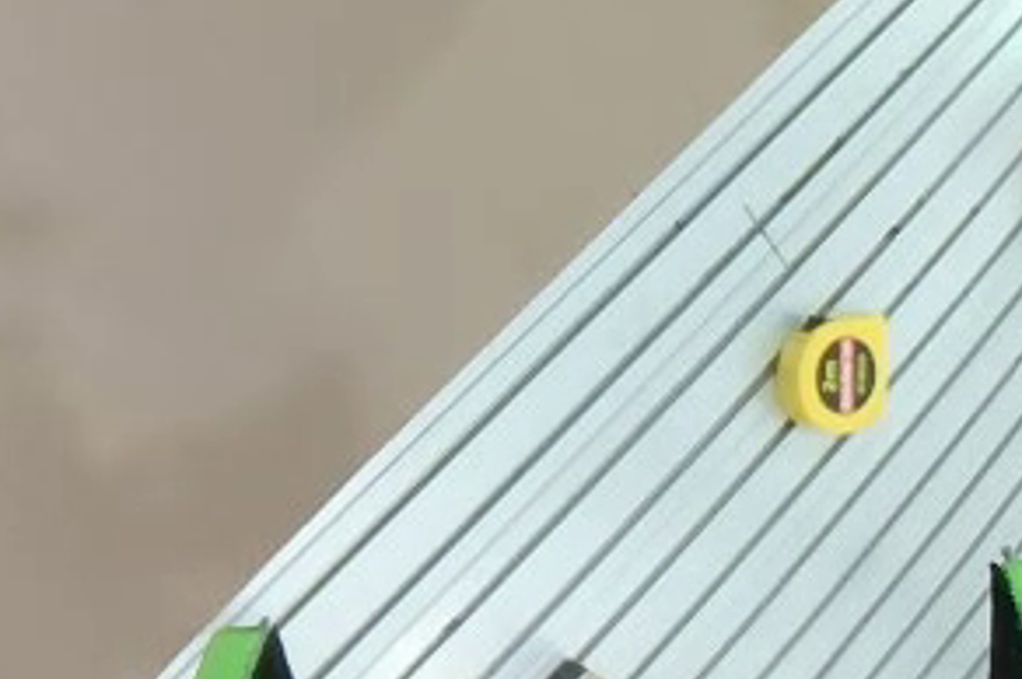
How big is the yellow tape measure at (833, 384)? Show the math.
Real size: about 6.0 cm
Edge pixels: (833, 316), (833, 435)
Apparent size = 435 - 316 = 119 px
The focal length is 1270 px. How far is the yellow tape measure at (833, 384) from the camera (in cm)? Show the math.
Distance from the camera = focal length * real size / apparent size = 1270 * 6.0 / 119 = 64.0 cm
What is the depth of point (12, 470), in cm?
34.1
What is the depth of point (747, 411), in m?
0.637
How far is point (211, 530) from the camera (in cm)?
37.1
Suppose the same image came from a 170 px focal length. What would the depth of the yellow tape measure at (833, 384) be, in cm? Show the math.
Distance from the camera = focal length * real size / apparent size = 170 * 6.0 / 119 = 8.6 cm
